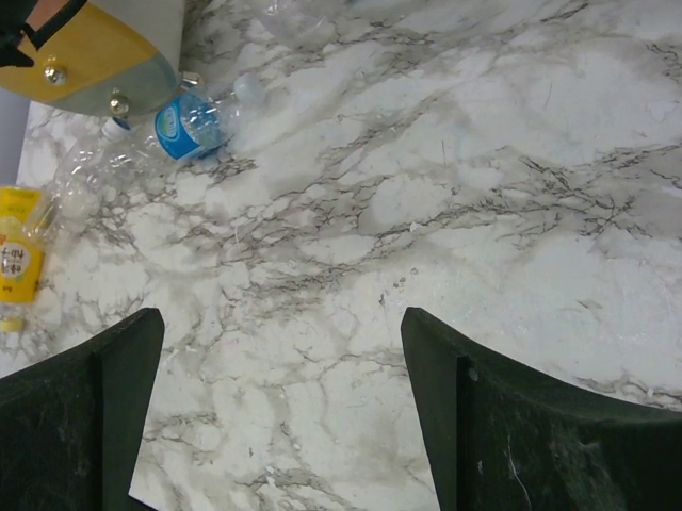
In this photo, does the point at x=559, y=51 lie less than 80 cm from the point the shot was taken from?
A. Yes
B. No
A
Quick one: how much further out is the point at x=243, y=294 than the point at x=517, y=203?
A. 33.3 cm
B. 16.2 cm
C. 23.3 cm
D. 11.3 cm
D
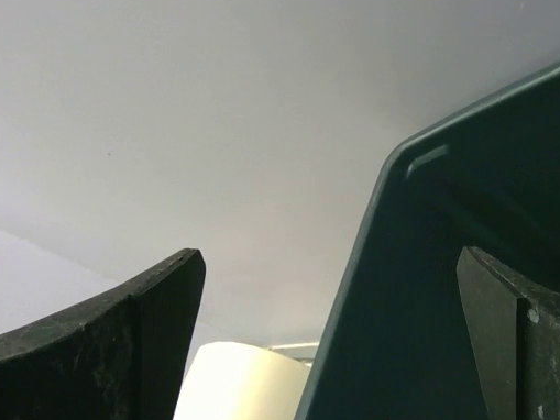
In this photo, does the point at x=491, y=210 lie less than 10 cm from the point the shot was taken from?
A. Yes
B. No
B
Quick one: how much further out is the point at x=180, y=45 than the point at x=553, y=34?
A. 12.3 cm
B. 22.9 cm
A
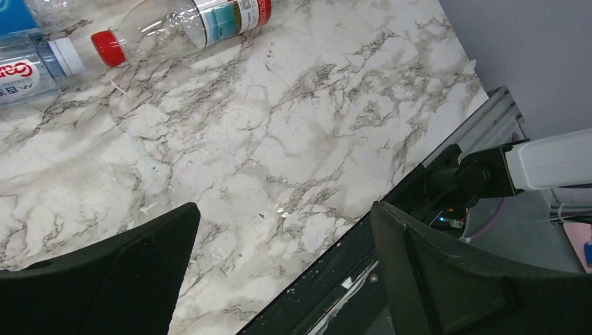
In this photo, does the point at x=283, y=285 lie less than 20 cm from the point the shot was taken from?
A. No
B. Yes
A
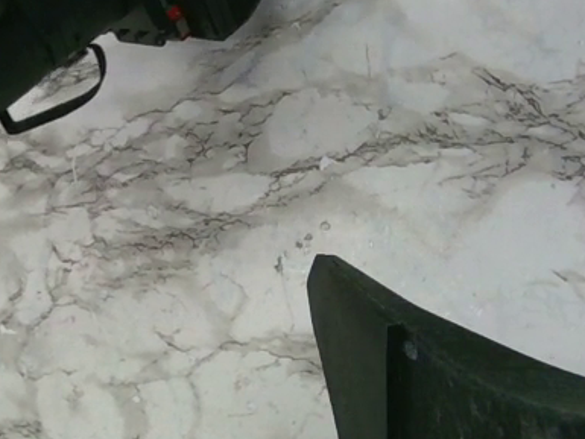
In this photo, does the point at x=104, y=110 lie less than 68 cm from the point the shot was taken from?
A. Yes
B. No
A
